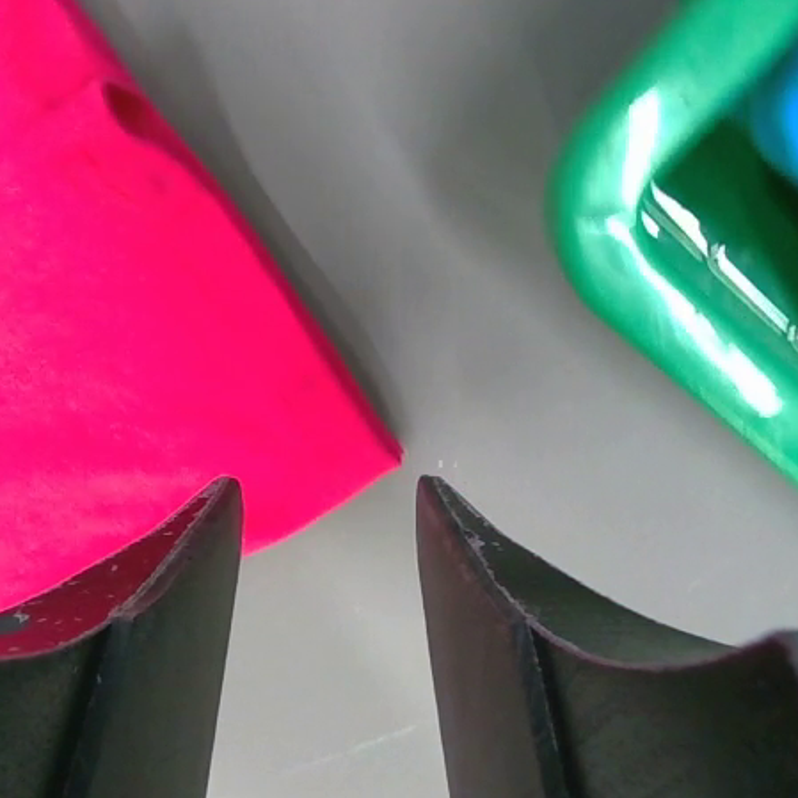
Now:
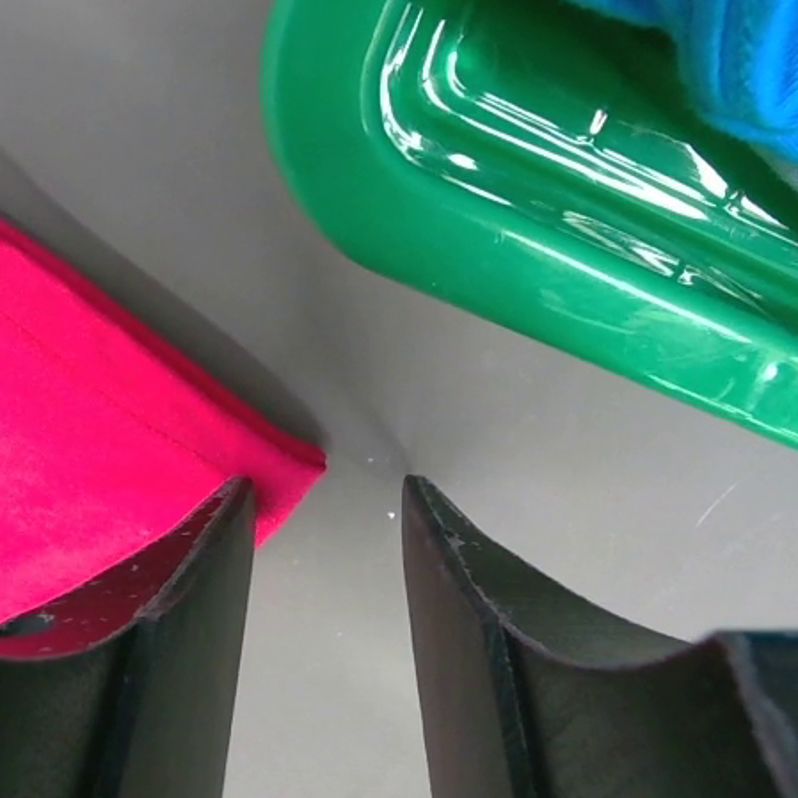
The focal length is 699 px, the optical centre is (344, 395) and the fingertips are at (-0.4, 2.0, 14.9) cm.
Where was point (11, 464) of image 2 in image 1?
[128, 384]
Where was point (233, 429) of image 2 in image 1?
[340, 408]
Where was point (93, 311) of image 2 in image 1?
[261, 270]
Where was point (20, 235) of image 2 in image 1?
[221, 189]
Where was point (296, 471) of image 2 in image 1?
[375, 459]
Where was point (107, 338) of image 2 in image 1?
[263, 298]
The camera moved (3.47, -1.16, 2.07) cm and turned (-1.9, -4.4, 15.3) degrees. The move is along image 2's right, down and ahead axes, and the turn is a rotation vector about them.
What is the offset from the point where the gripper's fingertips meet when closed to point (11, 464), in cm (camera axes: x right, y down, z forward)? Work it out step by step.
Match in image 1: (128, 384)
Lens distortion: small
With the camera's turn undone = (128, 384) rotated by (1.9, 4.4, -15.3) degrees = (187, 411)
Shift in x = 187 - 11 = 176 px
Pixels from centre = 187 - 344 = -157 px
Depth = (focal length * move right - pixels from centre * move ahead) / shift = (699 * 3.47 - (-157) * 2.07) / 176 = (2425.53 - (-324.99)) / 176 = 2750.52 / 176 = 15.6 cm
Right of the camera = (x - centre x) * depth / focal length = (11 - 344) * 15.6 / 699 = -7.4 cm
Down from the camera = (y - centre y) * depth / focal length = (464 - 395) * 15.6 / 699 = 1.5 cm
From the fingertips = (right, down, depth) - fingertips = (-7.4, 1.5, 15.6) - (-0.4, 2.0, 14.9) = (-7.0, -0.5, 0.7) cm
Between the fingers? no
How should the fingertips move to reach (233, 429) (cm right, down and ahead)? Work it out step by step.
Match in image 1: (340, 408)
Lens distortion: small
With the camera's turn undone = (340, 408) rotated by (1.9, 4.4, -15.3) degrees = (394, 379)
Shift in x = 394 - 233 = 161 px
Pixels from centre = 394 - 344 = 50 px
Depth = (focal length * move right - pixels from centre * move ahead) / shift = (699 * 3.47 - 50 * 2.07) / 161 = (2425.53 - 103.5) / 161 = 2322.03 / 161 = 14.4 cm
Right of the camera = (x - centre x) * depth / focal length = (233 - 344) * 14.4 / 699 = -2.3 cm
Down from the camera = (y - centre y) * depth / focal length = (429 - 395) * 14.4 / 699 = 0.7 cm
From the fingertips = (right, down, depth) - fingertips = (-2.3, 0.7, 14.4) - (-0.4, 2.0, 14.9) = (-1.9, -1.3, -0.5) cm
Between the fingers? maybe
